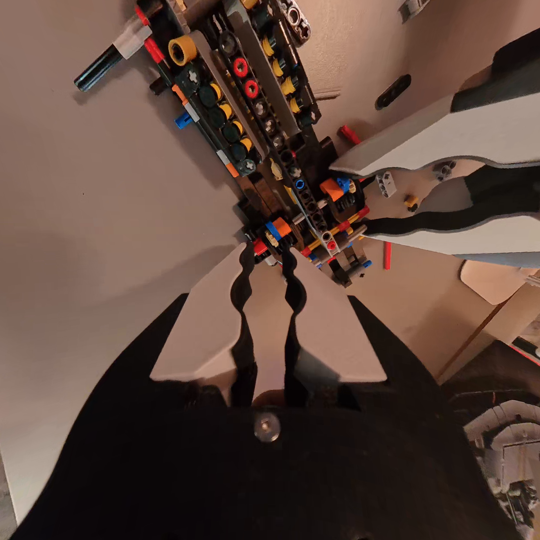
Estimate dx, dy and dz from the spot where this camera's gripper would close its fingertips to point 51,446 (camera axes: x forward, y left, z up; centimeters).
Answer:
(5.3, 19.8, -17.5)

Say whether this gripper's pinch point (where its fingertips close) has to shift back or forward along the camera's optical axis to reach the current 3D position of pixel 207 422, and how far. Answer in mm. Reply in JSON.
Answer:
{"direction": "back", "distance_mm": 103}

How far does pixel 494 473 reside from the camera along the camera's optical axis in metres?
0.357

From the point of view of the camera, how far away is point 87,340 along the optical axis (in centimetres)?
16.7

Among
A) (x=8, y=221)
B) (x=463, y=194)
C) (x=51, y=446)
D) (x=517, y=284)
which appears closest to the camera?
(x=8, y=221)

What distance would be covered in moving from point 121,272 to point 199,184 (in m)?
0.079

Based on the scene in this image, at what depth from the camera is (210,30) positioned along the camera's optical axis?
9.5cm

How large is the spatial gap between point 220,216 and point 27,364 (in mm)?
173

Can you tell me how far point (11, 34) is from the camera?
92mm

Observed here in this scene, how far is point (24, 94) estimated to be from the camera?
3.98 inches

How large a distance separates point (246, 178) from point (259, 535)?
5.65 inches

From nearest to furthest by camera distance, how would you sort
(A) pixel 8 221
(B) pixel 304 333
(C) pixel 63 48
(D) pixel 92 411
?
1. (D) pixel 92 411
2. (B) pixel 304 333
3. (C) pixel 63 48
4. (A) pixel 8 221

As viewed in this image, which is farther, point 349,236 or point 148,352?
point 349,236

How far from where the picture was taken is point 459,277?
11.16 inches

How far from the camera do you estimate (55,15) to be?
0.093m

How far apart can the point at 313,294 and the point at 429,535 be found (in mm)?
67

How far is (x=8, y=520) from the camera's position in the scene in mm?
1240

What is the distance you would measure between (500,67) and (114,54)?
15.8 cm

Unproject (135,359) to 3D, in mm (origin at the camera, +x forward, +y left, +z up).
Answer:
(67, 40, -27)

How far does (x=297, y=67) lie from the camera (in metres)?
0.102

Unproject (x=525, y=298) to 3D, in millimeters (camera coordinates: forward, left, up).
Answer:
(375, -423, -48)

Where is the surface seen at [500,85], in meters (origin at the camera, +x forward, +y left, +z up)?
(0.079, -0.081, 0.065)

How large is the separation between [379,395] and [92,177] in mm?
163

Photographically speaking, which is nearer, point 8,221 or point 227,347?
point 227,347

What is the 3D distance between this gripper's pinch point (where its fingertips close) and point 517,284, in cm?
40.8

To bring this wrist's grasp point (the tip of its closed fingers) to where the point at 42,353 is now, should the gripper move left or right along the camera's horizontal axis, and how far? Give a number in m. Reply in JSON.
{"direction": "left", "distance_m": 0.163}

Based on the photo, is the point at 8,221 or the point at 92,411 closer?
the point at 92,411
